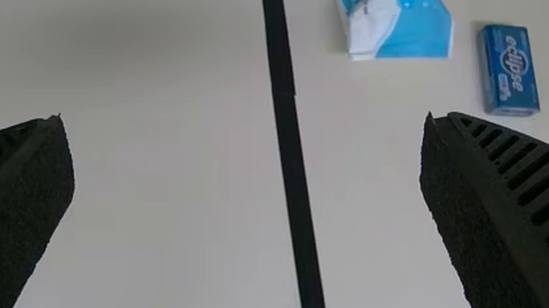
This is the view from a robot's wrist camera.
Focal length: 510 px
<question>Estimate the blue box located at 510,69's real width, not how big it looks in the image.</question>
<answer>Something like 0.042 meters.</answer>
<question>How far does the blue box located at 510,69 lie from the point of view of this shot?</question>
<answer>Its depth is about 0.430 meters.</answer>
